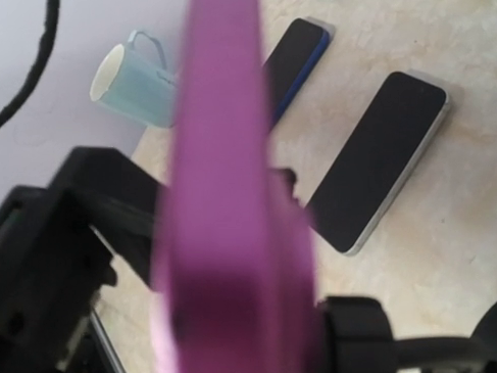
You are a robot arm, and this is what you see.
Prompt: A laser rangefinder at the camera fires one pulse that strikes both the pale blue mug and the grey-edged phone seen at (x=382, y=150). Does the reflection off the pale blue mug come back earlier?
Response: No.

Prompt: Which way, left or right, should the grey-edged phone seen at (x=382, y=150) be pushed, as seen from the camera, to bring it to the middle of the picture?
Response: Left.

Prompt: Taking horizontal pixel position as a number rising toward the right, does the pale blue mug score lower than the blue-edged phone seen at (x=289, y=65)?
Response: Yes.

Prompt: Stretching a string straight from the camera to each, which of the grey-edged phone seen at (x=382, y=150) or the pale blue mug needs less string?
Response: The grey-edged phone.

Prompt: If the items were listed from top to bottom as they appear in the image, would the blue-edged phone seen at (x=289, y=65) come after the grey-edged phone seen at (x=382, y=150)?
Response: No.

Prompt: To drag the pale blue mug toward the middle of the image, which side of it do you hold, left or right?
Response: Right.

